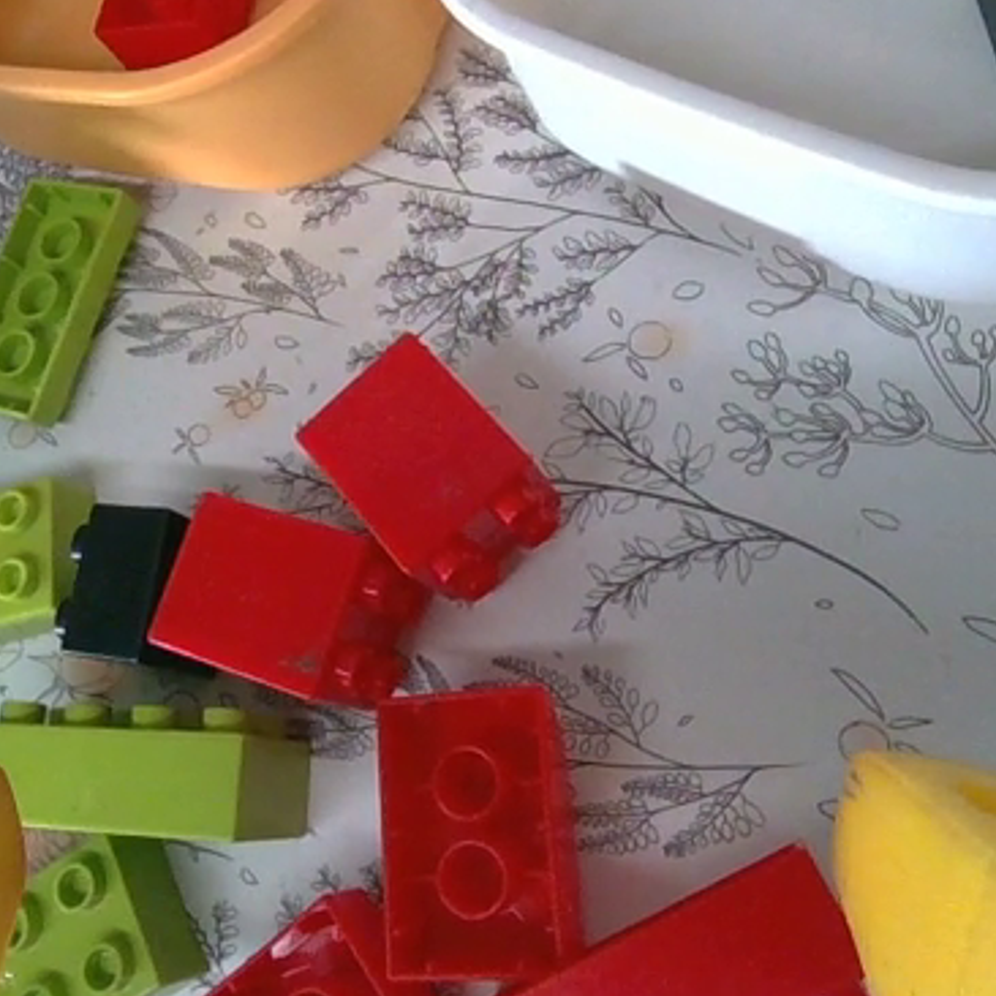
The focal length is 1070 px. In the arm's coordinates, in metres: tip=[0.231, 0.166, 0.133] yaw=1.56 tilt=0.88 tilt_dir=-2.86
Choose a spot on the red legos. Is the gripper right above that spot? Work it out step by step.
Red legos: at (477, 823)
Where the gripper would land: (638, 831)
Gap right in the image ≈ -0.025 m
Gap up in the image ≈ 0.002 m
Image right, in the arm's axes = (cos(yaw), sin(yaw)) = (cos(1.56), sin(1.56)) = (0.011, 1.000)
Image up, in the arm's axes = (-sin(yaw), cos(yaw)) = (-1.000, 0.011)
Move = gap right × image right + gap up × image up = -0.025 × (0.011, 1.000) + 0.002 × (-1.000, 0.011) = (-0.002, -0.025) m
Goal = tip + move = (0.231, 0.166) + (-0.002, -0.025) = (0.229, 0.141) m
Length of the move = √((-0.002)² + (-0.025)²) = 0.025 m
Lined up (within 0.02 m)? 0.025 ≥ 0.02, so no
